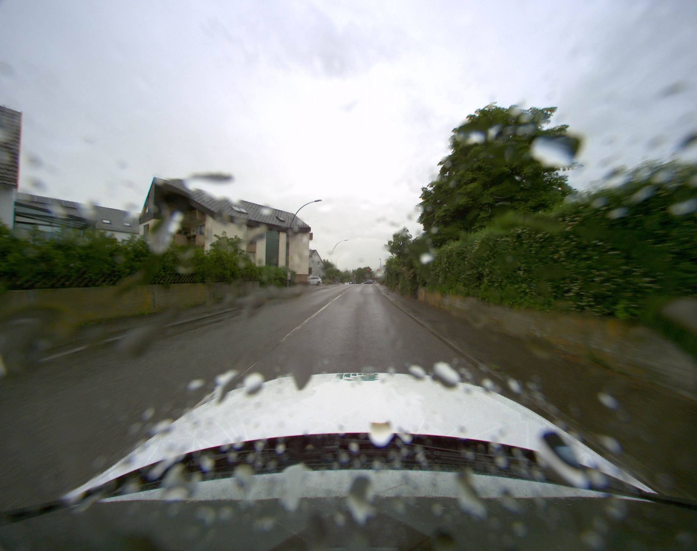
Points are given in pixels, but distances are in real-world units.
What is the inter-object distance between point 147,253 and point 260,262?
21957 millimetres

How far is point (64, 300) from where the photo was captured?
267 inches

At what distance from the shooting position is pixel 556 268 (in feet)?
15.9

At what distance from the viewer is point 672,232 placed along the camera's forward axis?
305cm

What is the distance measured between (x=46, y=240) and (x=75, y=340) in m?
2.67

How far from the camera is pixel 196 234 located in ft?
95.7

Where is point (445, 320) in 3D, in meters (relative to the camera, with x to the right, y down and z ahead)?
(2.98, 1.47, 8.43)

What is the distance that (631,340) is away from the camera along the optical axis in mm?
3641

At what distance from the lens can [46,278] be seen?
255 inches

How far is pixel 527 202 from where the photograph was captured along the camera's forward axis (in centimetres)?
1333

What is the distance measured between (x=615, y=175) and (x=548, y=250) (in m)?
1.59

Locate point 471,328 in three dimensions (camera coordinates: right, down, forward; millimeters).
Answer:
(3179, 1456, 7004)

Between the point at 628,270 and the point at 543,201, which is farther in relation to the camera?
the point at 543,201

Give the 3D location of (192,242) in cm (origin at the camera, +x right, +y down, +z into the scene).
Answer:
(-1829, -356, 2972)

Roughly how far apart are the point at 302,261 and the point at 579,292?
36090 mm

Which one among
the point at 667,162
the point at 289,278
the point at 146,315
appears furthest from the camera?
the point at 289,278

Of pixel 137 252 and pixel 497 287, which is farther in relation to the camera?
pixel 137 252

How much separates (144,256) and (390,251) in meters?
13.9

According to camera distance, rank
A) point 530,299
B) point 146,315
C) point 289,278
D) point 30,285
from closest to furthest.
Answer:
point 530,299 < point 30,285 < point 146,315 < point 289,278

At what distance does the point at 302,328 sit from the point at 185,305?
6.80m

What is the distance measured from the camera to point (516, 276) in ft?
20.0

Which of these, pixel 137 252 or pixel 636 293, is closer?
pixel 636 293

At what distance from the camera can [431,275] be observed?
1314 centimetres
